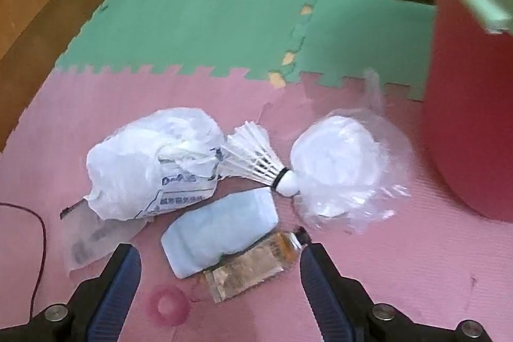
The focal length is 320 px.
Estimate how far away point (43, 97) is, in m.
0.62
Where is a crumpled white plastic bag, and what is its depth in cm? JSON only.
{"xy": [142, 171], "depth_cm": 34.4}
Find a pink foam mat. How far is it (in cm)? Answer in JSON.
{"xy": [456, 286], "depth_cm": 23.1}
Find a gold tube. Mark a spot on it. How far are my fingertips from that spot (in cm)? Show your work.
Where the fingertips would meet: pixel (224, 254), depth ≈ 12.9 cm
Gold tube: pixel (252, 270), depth ≈ 30.8 cm
Forward = object depth − fingertip depth = 30.8 − 12.9 = 17.9 cm
Right of the fingertips ≈ 3.0 cm
Down from the fingertips ≈ 6.8 cm
Total distance = √(forward² + right² + down²) = √(17.9² + 3.0² + 6.8²) = 19.4 cm
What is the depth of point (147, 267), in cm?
35.1
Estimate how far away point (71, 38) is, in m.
0.69
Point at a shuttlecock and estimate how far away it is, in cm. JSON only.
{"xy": [260, 158], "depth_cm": 32.4}
